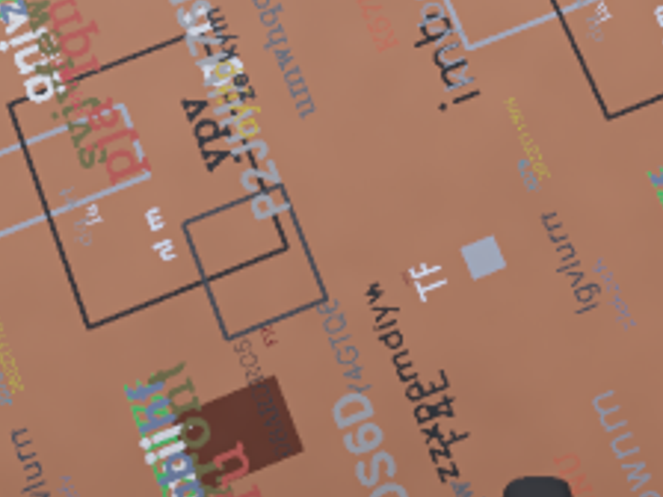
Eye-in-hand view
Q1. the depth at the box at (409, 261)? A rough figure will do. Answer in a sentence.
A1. It's about 0.12 metres away.

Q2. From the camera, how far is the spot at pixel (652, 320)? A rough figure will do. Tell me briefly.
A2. Approximately 0.11 metres.

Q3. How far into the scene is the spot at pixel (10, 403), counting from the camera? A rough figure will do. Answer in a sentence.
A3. The depth is 0.12 metres.

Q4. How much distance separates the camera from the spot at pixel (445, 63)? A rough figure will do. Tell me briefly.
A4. Close to 0.12 metres.

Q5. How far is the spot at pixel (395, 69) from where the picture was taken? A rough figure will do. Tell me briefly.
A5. 0.12 metres.

